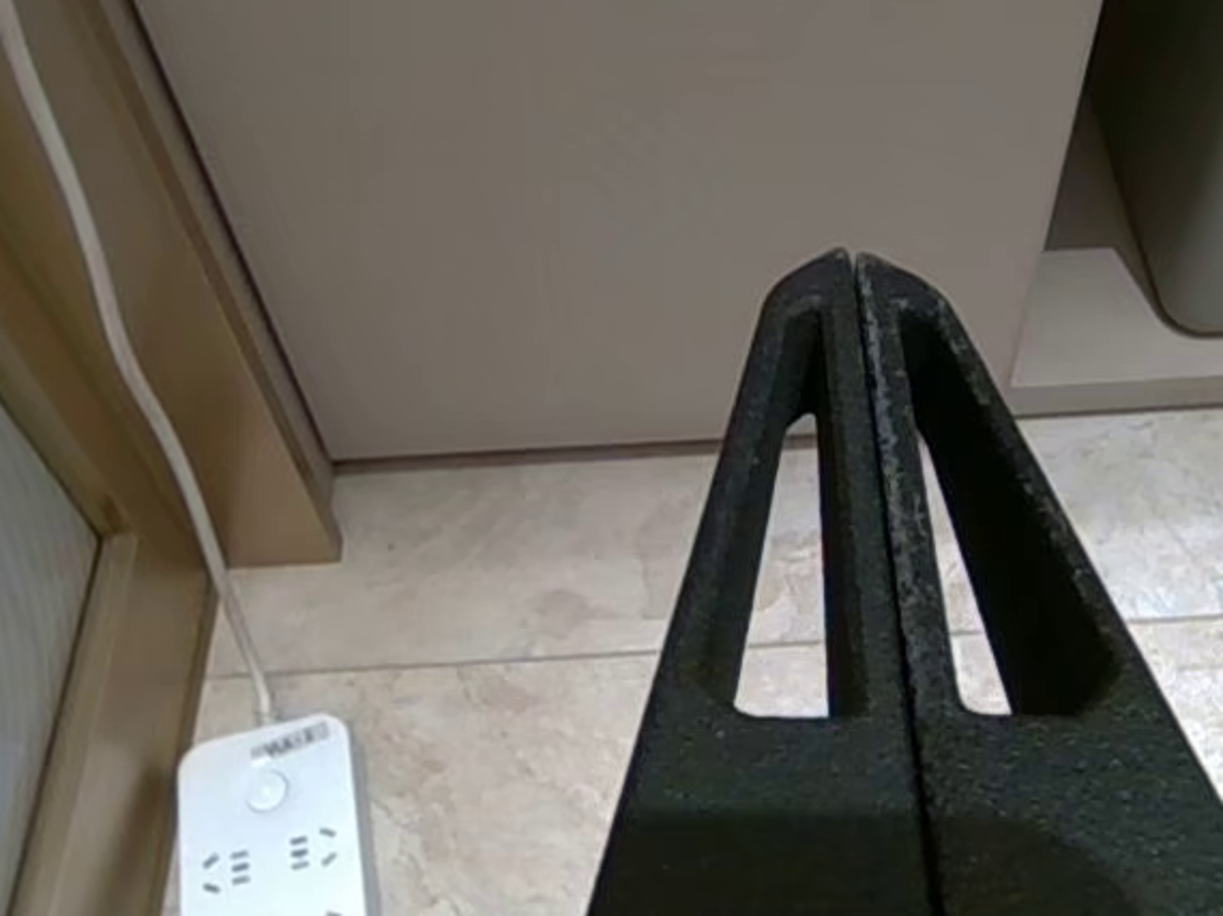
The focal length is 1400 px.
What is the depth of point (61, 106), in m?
0.536
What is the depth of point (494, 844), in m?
0.726
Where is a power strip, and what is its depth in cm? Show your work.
Position in the image: (277, 912)
Edges: (181, 899), (372, 894)
Span in the image = sqrt((372 - 181)**2 + (899 - 894)**2) = 191 px
Physical span ~ 9.6 cm
Distance from the camera = focal length * physical span / span in the image = 1400 * 9.6 / 191 = 70.4 cm
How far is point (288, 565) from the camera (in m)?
0.818
